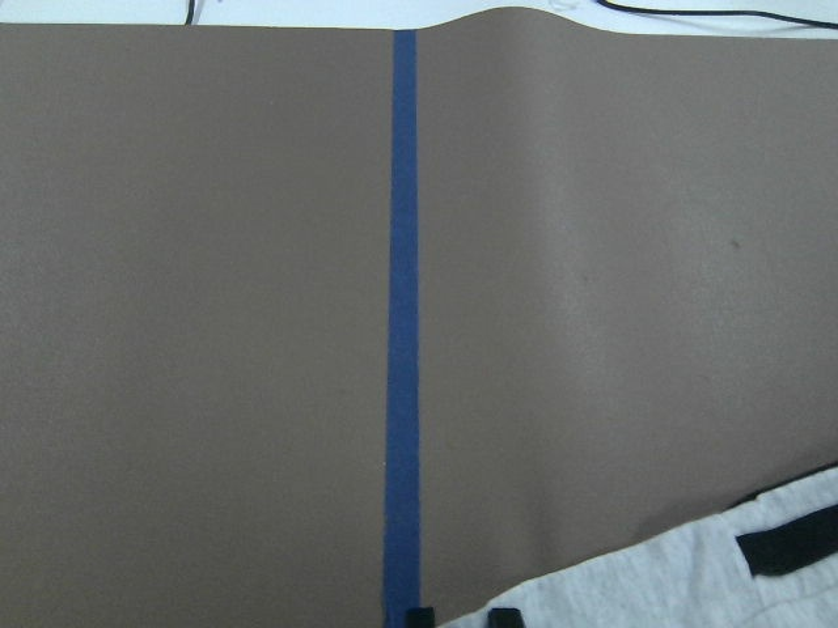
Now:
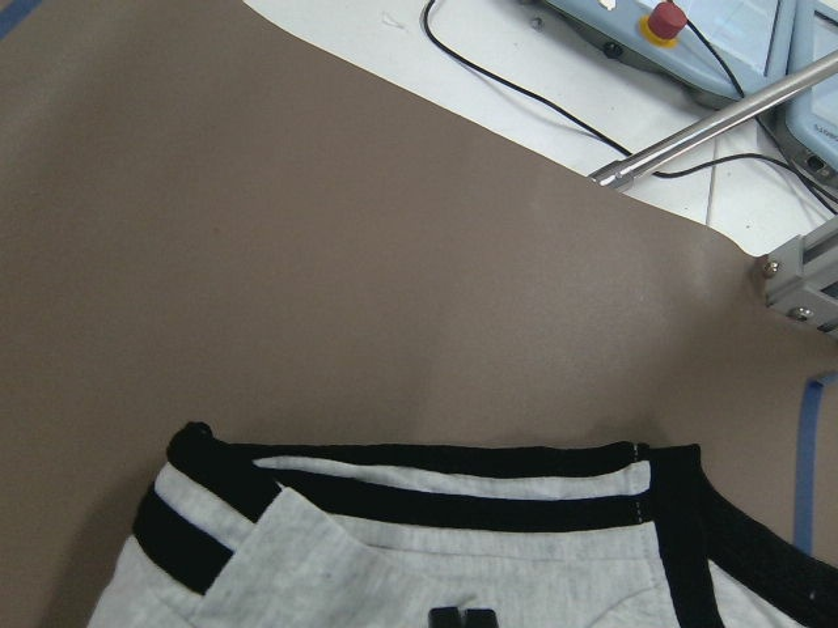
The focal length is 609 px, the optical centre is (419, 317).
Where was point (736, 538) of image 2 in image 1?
out of view
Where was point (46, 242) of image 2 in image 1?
[611, 323]
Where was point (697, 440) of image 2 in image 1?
out of view
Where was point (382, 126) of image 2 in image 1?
[766, 80]
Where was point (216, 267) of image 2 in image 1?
[760, 278]
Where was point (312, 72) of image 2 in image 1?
[669, 60]
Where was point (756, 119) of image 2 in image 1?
out of view
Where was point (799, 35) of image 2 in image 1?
out of view
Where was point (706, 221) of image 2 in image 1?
out of view
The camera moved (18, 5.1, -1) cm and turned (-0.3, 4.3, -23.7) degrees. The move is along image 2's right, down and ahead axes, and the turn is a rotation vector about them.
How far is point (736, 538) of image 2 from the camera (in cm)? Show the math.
Same point in image 1: out of view, so can't triangulate
Depth by eye ~ 24.8 cm
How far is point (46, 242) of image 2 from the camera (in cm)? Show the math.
Same point in image 1: (611, 323)
Lens distortion: small
Without the rotation = (611, 323) rotated by (0.3, -4.3, 23.7) degrees = (546, 386)
Parallax in x = 546 - 46 = 500 px
Pixels from centre = 546 - 419 = 127 px
Depth = (focal length * move right - pixels from centre * move ahead) / parallax = (609 * 18 - 127 * (-1)) / 500 = (10962 - (-127)) / 500 = 11089 / 500 = 22.2 cm
